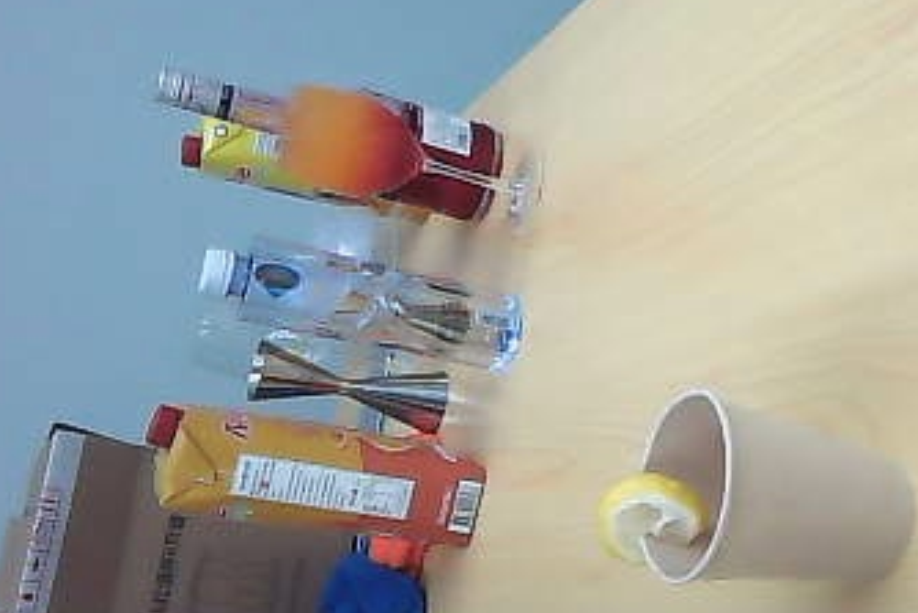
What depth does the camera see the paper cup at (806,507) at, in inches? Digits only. 18.8
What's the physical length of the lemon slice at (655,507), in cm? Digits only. 4.2
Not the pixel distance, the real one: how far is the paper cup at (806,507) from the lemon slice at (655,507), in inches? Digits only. 2.5
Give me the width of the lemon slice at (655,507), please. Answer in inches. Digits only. 1.1
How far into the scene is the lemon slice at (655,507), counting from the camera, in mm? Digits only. 507
